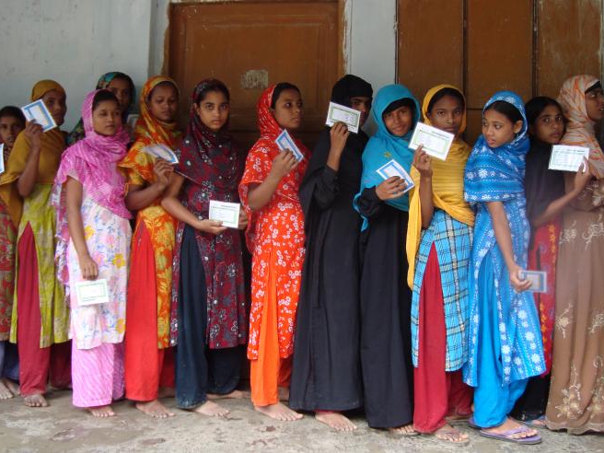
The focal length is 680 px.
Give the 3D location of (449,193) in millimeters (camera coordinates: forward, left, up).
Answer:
(3646, -795, 176)

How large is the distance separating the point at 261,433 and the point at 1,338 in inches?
69.3

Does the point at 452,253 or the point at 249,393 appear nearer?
the point at 452,253

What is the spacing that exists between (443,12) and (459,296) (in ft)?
6.80

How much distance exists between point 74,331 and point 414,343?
1884mm

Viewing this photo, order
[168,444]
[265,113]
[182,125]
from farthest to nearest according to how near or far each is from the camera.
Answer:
[182,125] > [265,113] > [168,444]

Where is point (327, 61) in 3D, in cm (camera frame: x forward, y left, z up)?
(469, -18, 114)

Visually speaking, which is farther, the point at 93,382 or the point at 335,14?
the point at 335,14

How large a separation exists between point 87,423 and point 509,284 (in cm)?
239

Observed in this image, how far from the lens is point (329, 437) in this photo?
11.6 ft

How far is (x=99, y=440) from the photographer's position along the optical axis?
137 inches

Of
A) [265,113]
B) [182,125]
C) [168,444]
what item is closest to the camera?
[168,444]

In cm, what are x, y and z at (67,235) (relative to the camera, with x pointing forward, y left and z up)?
(396, 137, -5)

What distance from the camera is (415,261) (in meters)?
3.63

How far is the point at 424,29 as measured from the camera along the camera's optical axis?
456 centimetres

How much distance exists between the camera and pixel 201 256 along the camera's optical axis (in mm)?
3954

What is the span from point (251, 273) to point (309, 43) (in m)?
1.73

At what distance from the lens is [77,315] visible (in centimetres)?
376

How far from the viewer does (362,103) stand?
13.0ft

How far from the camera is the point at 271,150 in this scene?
394 centimetres

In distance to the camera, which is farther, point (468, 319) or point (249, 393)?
point (249, 393)

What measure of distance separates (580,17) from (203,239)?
2887 mm

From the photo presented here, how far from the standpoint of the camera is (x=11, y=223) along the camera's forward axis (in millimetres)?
4244
